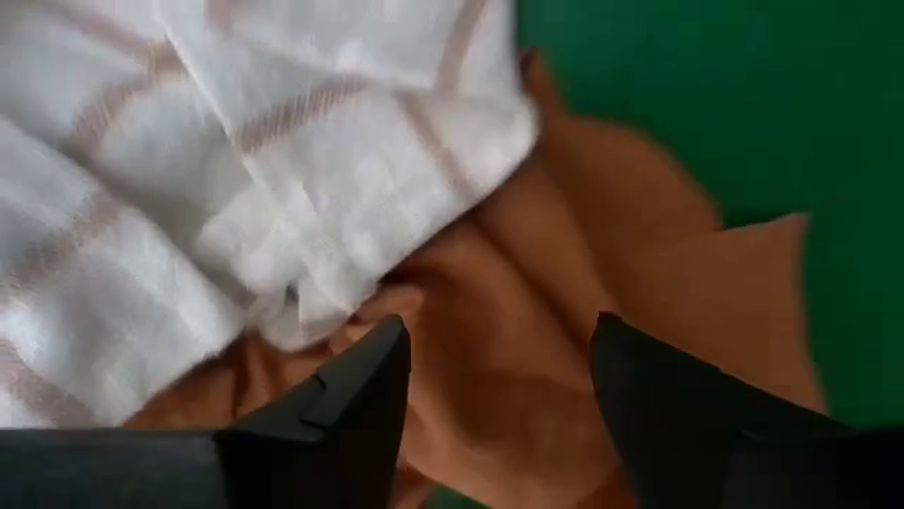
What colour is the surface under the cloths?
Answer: Dark green
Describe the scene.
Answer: Two crumpled cloths lie on a green surface, seen from just above. One is white with brownish stripes and the other is plain orange-brown. Two dark gripper fingers reach in from the bottom edge.
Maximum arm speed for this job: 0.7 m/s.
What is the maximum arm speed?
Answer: The maximum arm speed is 0.7 m/s.
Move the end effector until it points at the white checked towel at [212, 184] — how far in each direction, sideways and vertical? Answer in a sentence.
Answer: For the TCP to aim directly at the white checked towel at [212, 184], the required in-plane correction is 7.2 centimeters to the left and 3.4 centimeters up.
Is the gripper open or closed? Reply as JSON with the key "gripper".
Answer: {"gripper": "open"}
